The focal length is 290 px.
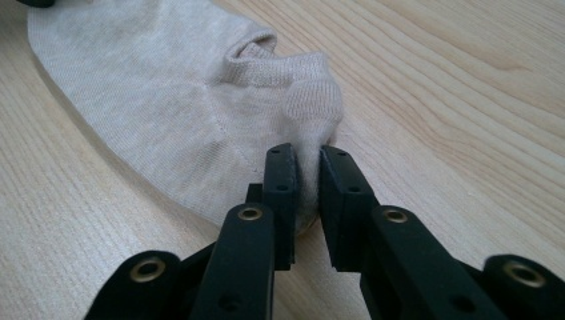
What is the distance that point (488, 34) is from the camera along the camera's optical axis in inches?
6.56

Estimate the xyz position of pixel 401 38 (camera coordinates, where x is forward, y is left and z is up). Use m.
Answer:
(0.161, -0.067, 0.068)

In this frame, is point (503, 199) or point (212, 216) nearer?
point (212, 216)

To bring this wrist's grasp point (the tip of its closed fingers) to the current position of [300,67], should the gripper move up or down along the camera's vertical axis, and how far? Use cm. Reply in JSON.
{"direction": "up", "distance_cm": 4.7}

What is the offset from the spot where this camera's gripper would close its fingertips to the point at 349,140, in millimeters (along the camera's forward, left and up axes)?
(16, -21, 15)

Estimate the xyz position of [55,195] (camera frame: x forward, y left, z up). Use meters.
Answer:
(0.112, 0.089, -0.014)

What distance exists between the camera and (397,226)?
0.211 feet

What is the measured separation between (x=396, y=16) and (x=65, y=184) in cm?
18.8

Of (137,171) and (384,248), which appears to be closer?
(384,248)

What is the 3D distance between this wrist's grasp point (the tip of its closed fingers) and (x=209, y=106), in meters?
0.047

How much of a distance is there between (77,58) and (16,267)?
0.095 metres

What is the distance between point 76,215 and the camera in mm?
109

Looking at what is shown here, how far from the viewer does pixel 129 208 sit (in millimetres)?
111

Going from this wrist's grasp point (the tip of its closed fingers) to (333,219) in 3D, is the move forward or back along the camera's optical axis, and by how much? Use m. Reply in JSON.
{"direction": "back", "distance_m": 0.035}

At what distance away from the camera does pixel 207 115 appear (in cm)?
11.1

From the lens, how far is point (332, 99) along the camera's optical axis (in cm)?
11.3

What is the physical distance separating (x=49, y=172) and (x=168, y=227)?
0.056 meters

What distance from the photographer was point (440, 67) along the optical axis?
152mm

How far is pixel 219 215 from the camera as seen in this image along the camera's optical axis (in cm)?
9.4

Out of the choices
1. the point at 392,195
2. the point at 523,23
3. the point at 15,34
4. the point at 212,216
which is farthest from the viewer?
the point at 523,23

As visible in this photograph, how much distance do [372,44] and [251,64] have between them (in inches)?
2.90

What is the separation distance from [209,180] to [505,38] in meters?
0.185

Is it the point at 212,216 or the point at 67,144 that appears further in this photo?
the point at 67,144

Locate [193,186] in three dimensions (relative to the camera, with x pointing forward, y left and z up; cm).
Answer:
(9.8, 3.0, -0.9)

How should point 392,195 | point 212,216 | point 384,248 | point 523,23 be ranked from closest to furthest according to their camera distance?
point 384,248 < point 212,216 < point 392,195 < point 523,23

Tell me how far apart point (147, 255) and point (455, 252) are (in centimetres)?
10.6

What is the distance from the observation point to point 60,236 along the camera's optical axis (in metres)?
0.106
